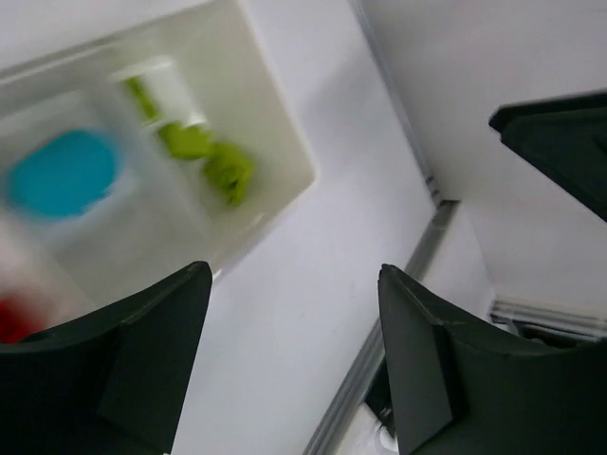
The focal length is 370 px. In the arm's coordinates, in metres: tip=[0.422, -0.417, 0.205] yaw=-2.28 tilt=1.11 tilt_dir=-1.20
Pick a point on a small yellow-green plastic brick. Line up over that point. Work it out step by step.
Small yellow-green plastic brick: pixel (188, 142)
Spot straight below the gripper: (134, 256)
Error right in the image: about 0.026 m
Error up in the image: about 0.084 m
Image right, in the arm's axes = (cos(yaw), sin(yaw)) = (cos(-2.28), sin(-2.28)) = (-0.651, -0.759)
Image up, in the arm's axes = (-sin(yaw), cos(yaw)) = (0.759, -0.651)
Move = error right * image right + error up * image up = 0.026 * (-0.651, -0.759) + 0.084 * (0.759, -0.651) = (0.047, -0.074) m
Target = tip + move = (0.422, -0.417) + (0.047, -0.074) = (0.469, -0.491) m
Length of the move = sqrt(0.047^2 + (-0.074)^2) = 0.088 m
Lined up before moving (within 0.02 m)? 0.088 >= 0.02, so no
